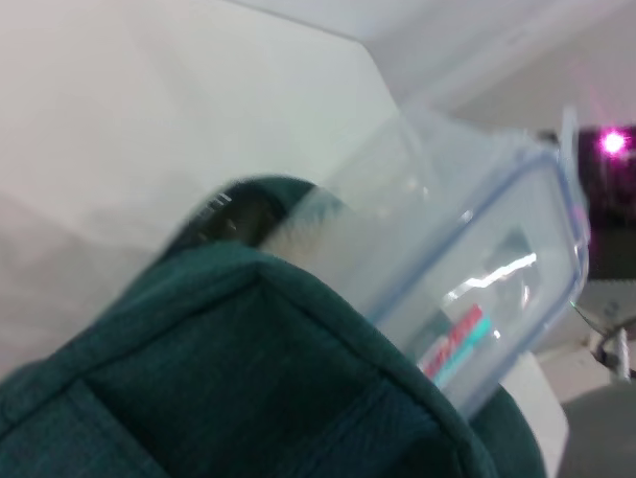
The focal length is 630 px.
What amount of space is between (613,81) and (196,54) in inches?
50.23

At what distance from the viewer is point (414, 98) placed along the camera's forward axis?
1314 millimetres

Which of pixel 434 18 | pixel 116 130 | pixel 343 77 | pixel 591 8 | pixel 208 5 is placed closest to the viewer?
pixel 116 130

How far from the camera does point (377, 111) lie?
2.639 feet

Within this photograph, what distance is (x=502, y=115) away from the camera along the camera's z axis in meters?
1.601

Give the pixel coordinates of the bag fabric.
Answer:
[230, 403]

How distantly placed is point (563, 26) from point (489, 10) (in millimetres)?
434

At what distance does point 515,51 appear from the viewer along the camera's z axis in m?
1.356

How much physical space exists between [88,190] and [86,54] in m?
0.105

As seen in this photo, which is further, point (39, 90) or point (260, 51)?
point (260, 51)

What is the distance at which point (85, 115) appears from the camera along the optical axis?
1.282 ft

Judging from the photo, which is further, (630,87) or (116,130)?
(630,87)

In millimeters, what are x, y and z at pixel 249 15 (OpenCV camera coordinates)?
(-68, -220, 627)

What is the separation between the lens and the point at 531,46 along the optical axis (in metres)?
1.384

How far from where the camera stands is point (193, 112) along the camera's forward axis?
1.592 ft

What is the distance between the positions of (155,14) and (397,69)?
634mm

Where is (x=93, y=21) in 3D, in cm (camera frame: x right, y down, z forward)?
(-15.2, -14.7, 43.4)

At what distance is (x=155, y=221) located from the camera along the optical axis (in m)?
0.399
